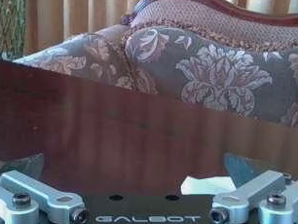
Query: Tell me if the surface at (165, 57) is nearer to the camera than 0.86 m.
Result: no
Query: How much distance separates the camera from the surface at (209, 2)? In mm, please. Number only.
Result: 1536
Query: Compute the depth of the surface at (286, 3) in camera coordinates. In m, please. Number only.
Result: 1.926
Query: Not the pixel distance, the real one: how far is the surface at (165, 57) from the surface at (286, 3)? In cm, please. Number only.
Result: 91.5
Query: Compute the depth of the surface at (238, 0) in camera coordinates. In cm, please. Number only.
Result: 200.3
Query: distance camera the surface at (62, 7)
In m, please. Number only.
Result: 2.474
